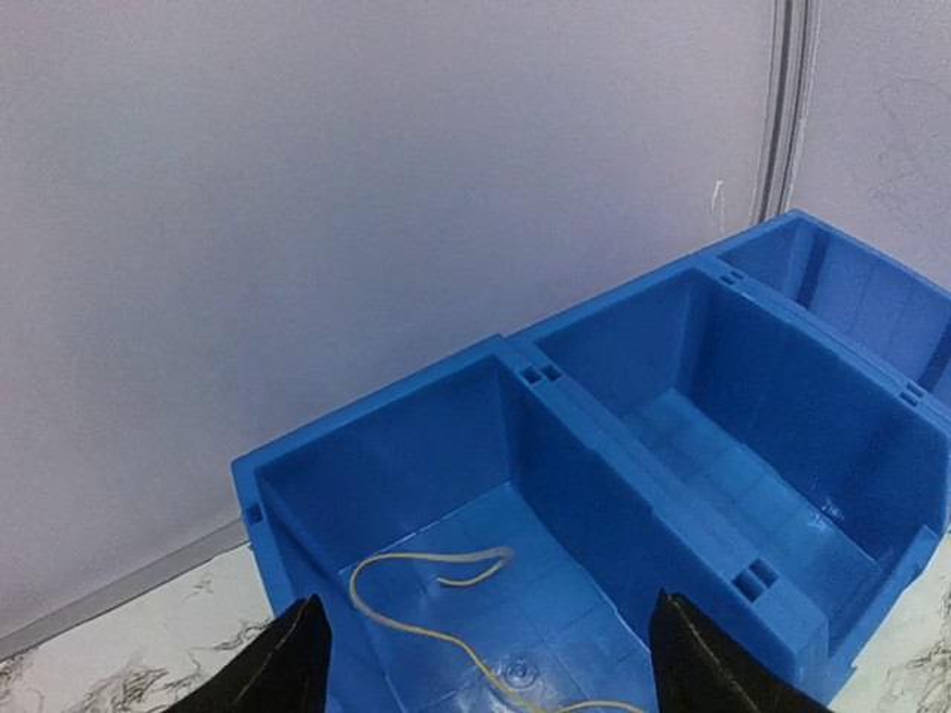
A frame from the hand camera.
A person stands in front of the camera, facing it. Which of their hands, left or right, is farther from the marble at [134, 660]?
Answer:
left
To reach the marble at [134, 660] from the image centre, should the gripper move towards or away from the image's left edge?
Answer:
towards
